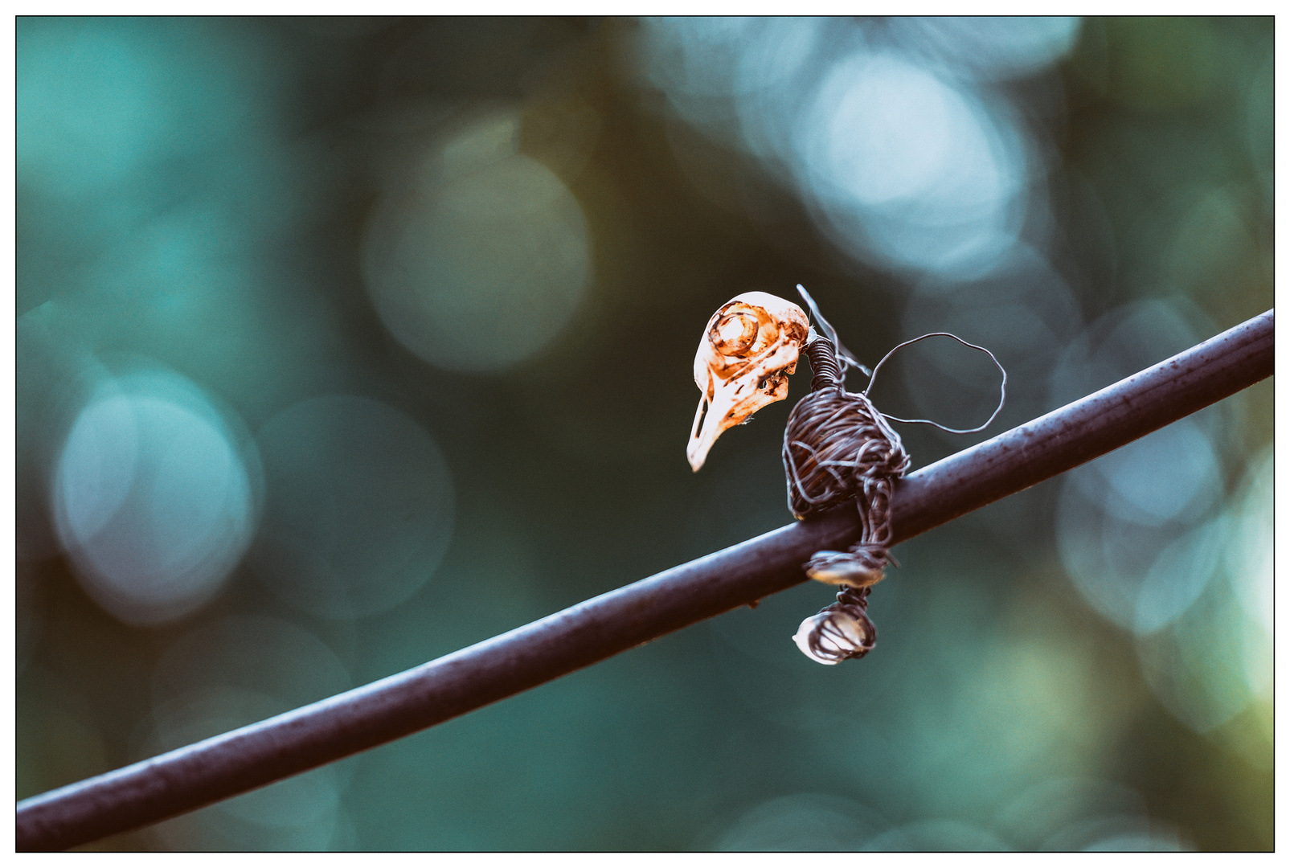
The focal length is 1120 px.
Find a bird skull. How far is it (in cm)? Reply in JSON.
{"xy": [743, 364], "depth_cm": 19.2}
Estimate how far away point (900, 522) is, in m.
0.163
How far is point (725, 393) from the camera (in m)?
0.194
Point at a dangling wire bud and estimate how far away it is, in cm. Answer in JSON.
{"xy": [839, 629], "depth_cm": 17.2}
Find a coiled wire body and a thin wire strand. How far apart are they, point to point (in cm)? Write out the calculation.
Coiled wire body: at (837, 477), depth ≈ 16.9 cm
Thin wire strand: at (833, 337), depth ≈ 19.7 cm
Offset across the image ≈ 2.4 cm
Depth offset = 19.7 − 16.9 = 2.8 cm
Straight-line distance = √(offset across the image² + depth offset²) = √(2.4² + 2.8²) = 3.7 cm
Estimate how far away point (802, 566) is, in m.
0.162
